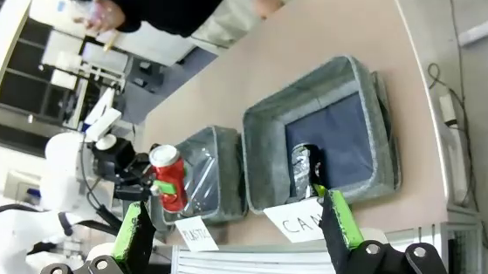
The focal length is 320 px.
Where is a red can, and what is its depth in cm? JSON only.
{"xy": [167, 161], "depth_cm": 52.6}
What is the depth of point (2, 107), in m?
4.410
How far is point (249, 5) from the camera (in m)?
0.995
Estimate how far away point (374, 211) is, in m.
0.479
